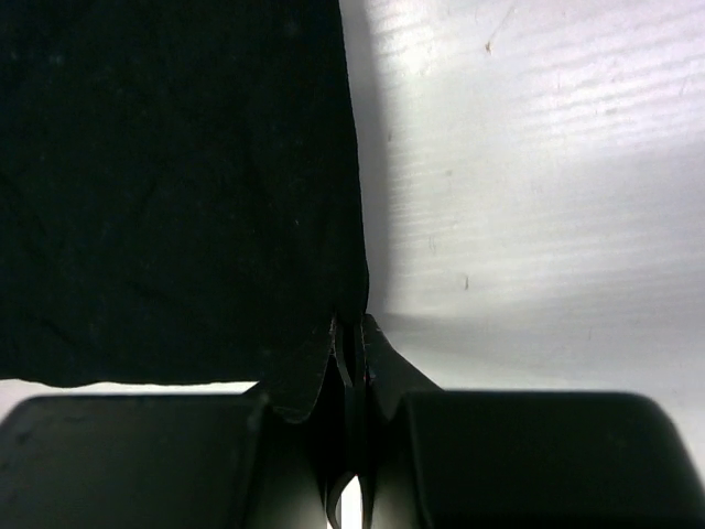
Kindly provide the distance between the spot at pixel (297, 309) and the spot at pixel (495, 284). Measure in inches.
2.6in
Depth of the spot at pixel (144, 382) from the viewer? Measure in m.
0.181m
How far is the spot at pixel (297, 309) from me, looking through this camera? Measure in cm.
15.3cm
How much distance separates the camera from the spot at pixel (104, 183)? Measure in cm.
16.3cm
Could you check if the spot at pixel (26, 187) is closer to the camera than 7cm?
no
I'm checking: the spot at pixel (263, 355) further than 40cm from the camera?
no
